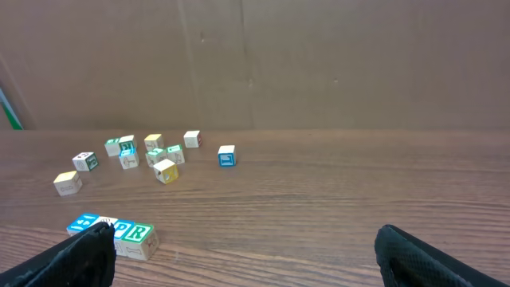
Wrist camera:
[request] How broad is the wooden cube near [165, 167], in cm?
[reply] About 3.7 cm
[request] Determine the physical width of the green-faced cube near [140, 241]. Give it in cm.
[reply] About 4.6 cm
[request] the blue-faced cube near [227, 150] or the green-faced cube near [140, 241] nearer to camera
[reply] The green-faced cube
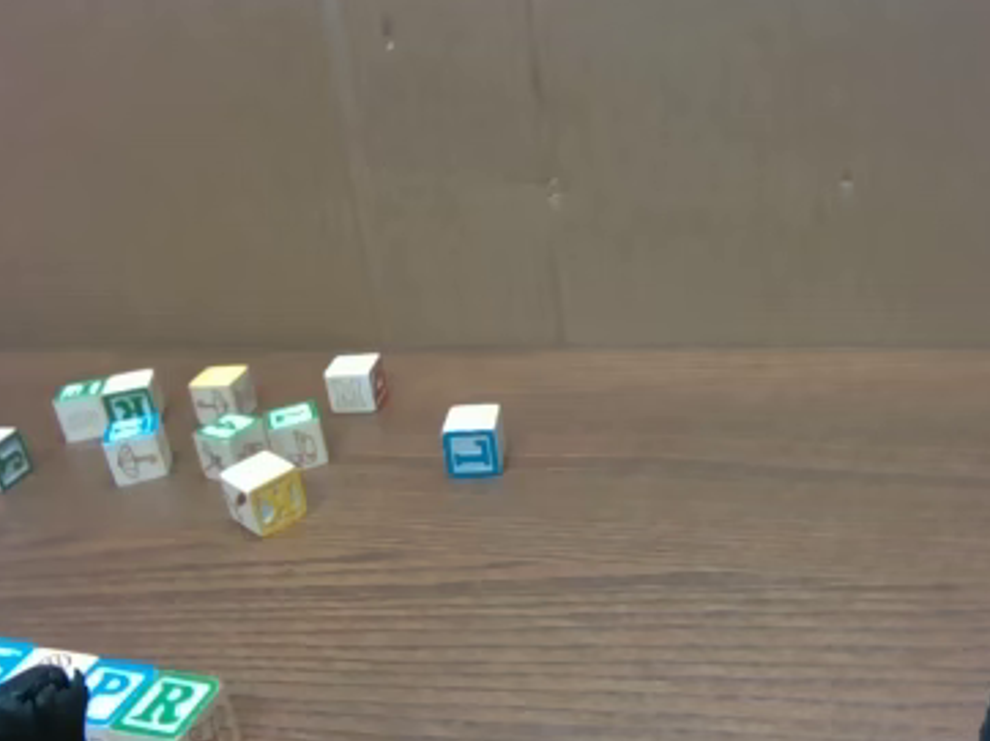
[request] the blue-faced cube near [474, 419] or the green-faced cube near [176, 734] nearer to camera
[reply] The green-faced cube
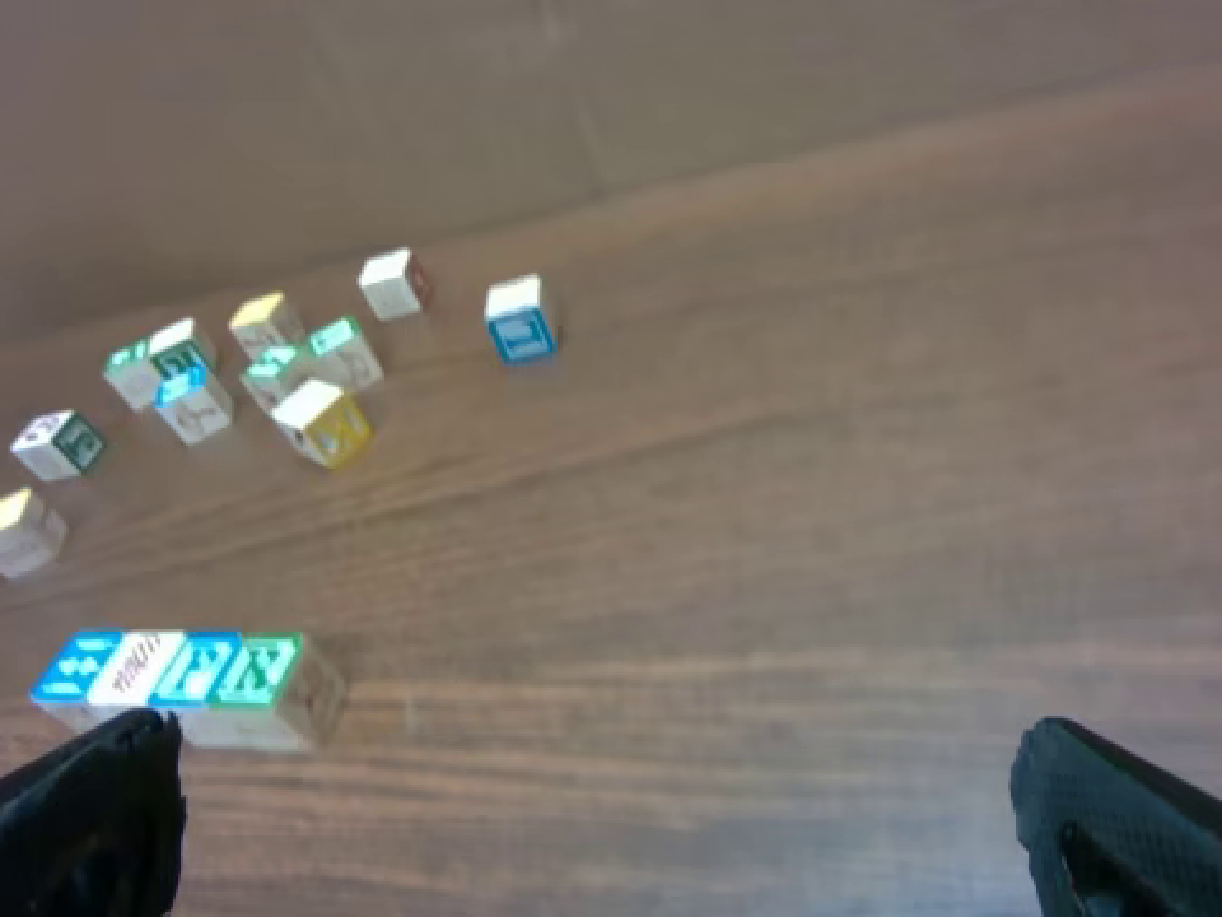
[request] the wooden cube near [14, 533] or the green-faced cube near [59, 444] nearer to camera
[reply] The wooden cube
